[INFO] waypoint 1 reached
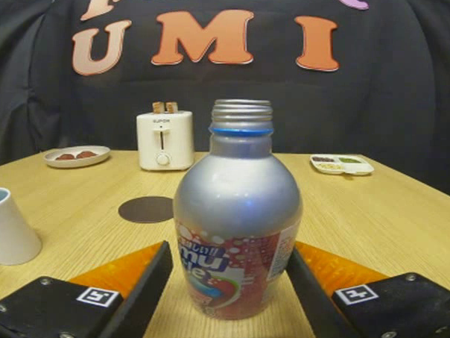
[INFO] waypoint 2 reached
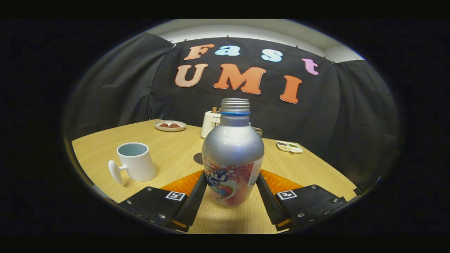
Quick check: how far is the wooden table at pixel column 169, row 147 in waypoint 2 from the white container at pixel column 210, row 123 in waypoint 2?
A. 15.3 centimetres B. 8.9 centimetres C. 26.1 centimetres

C

